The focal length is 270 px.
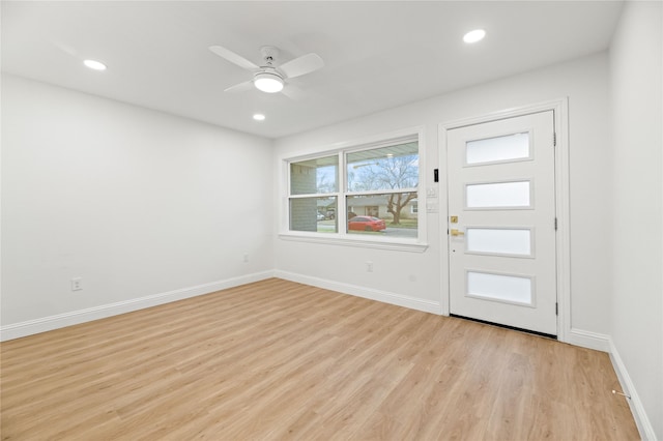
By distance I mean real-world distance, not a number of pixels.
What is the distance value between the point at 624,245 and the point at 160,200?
4.79 metres

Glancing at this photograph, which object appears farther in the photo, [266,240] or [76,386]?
[266,240]

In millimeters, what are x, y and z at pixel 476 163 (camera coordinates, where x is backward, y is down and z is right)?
(-2969, -628, 1578)

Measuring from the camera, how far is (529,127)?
8.74ft

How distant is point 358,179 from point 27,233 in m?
3.91

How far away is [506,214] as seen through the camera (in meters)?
2.79

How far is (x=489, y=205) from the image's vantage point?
9.51 feet

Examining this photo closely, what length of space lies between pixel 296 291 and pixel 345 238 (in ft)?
3.70

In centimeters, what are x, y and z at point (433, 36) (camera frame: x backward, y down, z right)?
(-216, -146, 81)

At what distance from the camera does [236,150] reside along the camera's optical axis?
4.63 m

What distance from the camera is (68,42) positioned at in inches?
86.6

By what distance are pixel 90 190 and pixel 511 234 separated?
4.69 m

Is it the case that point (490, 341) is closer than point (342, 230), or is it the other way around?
point (490, 341)

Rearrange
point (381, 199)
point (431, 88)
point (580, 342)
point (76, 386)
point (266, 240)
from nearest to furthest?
point (76, 386)
point (580, 342)
point (431, 88)
point (381, 199)
point (266, 240)

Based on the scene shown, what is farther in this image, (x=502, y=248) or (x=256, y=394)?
(x=502, y=248)

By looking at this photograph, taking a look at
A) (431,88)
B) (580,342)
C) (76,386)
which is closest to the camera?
(76,386)

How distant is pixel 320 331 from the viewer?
2.82m

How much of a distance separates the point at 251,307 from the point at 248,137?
2.93 metres

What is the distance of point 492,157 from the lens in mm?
2889

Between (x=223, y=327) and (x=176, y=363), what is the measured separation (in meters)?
0.71

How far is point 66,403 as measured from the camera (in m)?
1.79

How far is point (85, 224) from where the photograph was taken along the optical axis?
3.14 meters

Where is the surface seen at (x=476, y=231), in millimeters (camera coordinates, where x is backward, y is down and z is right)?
(-2988, 120, 1588)
